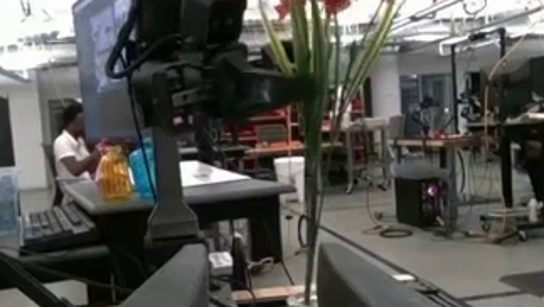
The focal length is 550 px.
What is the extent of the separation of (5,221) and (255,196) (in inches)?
23.72

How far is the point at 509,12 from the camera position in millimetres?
5263

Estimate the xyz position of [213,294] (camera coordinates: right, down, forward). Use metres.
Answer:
(-0.090, 0.211, 0.806)

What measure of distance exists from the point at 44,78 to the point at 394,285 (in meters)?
5.09

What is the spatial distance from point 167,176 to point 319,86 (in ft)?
1.23

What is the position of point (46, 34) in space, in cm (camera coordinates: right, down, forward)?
(-197.6, -104.0, 459.5)

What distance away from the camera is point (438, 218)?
16.993ft

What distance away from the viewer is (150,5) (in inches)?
20.71

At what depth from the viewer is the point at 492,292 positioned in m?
3.56

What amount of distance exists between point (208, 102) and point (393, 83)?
17.230 ft

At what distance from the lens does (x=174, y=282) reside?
84mm

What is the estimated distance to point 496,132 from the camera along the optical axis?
5173mm

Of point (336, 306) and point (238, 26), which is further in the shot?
point (238, 26)

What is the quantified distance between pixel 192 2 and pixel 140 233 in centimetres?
67.5

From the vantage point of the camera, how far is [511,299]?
11.211 feet

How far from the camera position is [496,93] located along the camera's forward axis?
16.960 feet

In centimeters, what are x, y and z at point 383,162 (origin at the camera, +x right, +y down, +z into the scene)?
(108.1, 9.9, 559.4)

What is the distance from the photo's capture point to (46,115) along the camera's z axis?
4724 millimetres

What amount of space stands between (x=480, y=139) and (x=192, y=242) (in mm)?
4899
